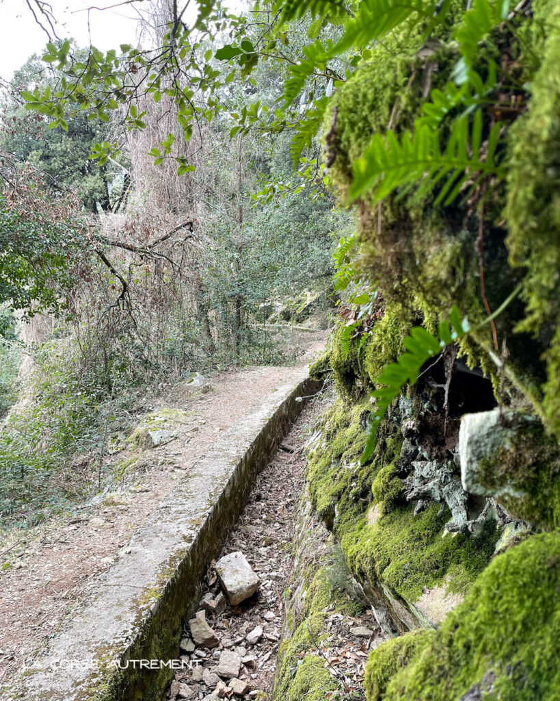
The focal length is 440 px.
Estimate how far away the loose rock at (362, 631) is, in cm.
233.2
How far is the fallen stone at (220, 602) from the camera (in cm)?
360.5
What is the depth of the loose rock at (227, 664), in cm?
300.4
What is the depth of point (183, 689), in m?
2.826
